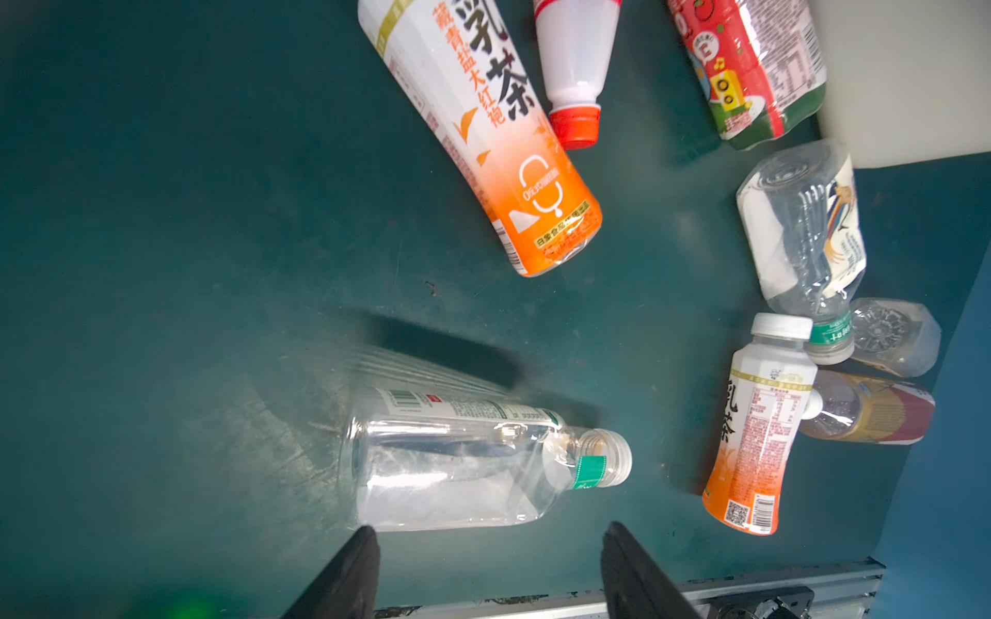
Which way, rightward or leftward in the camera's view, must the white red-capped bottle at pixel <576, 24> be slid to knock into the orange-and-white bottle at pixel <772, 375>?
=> Rightward
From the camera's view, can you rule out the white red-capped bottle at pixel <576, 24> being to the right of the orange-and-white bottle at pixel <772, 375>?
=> Yes
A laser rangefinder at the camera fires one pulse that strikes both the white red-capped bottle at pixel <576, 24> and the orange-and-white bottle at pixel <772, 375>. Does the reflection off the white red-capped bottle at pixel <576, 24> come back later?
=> No
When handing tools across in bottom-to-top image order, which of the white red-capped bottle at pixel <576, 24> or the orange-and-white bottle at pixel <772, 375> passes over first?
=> The orange-and-white bottle
